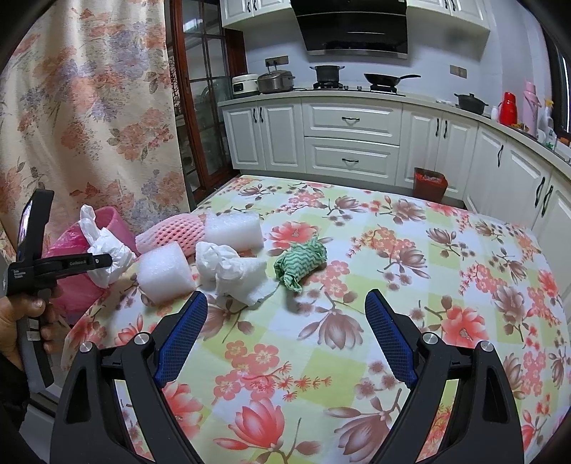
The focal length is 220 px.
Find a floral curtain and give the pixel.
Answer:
(89,107)

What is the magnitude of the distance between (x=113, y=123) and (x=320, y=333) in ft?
2.257

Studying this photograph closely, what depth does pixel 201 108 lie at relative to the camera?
5.761 ft

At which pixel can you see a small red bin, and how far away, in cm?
(430,184), 119.2 cm

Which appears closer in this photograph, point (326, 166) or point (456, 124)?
point (456, 124)

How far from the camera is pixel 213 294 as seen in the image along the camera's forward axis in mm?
276

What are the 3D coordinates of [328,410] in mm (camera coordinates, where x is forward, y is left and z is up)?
(152, -38, -159)

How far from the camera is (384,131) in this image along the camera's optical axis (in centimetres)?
132.4

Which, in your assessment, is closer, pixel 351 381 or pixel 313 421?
pixel 313 421

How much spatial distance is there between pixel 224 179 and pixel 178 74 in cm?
116.1

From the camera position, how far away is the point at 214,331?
0.232m

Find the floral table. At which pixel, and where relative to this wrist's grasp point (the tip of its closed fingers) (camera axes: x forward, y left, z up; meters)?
(393, 286), offset (0.126, -0.136, -0.028)

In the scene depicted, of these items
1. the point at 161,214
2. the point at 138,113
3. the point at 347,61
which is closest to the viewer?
the point at 138,113

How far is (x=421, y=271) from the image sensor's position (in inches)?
10.46

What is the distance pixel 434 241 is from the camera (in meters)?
0.310

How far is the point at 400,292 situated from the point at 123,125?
744 millimetres

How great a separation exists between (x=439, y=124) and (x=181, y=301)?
1675mm

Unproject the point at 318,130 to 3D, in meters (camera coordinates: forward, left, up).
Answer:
(1.526, -0.241, 0.804)

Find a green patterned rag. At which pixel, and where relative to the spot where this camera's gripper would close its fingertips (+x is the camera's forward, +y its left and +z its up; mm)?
[302,262], offset (135, -17, 4)

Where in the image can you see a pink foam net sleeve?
[171,232]

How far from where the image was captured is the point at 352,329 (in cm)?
21.7

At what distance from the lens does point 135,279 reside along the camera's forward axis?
30.8cm
